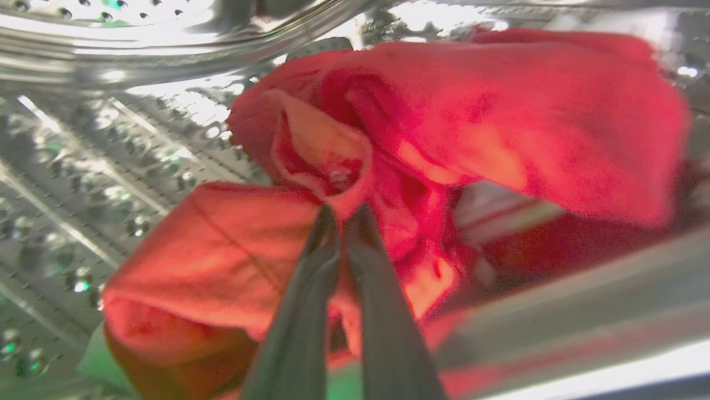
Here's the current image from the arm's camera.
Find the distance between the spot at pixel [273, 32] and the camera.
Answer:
262 millimetres
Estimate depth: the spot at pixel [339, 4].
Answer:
270 millimetres
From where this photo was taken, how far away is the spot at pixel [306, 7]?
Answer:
263 millimetres
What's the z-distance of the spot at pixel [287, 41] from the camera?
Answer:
266 millimetres
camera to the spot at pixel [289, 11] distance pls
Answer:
261 millimetres
